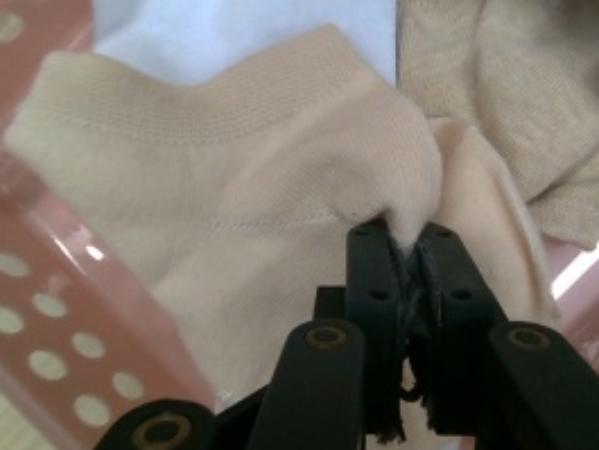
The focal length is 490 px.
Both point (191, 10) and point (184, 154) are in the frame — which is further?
point (191, 10)

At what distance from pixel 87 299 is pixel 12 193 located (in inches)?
1.61

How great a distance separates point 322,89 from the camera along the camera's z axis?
0.10 metres

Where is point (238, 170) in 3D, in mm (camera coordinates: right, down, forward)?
(-13, -12, 110)

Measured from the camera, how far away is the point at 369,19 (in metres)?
0.12

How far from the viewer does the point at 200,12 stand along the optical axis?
0.14 m

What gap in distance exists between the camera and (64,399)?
0.393ft

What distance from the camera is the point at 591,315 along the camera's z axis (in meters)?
0.14

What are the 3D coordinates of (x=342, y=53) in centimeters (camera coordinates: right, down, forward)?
(0.9, -3.6, 10.5)

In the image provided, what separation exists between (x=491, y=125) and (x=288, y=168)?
0.05 meters

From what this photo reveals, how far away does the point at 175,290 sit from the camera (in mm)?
122

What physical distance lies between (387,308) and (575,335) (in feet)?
0.30

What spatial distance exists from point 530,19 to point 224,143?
8.2 cm

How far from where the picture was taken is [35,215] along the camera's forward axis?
161mm

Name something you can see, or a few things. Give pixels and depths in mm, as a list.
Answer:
- darker beige sock (511,102): 117 mm

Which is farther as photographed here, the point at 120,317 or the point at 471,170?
the point at 120,317

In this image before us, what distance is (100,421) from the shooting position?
0.402ft

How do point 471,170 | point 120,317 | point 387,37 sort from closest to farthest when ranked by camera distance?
point 471,170 < point 387,37 < point 120,317
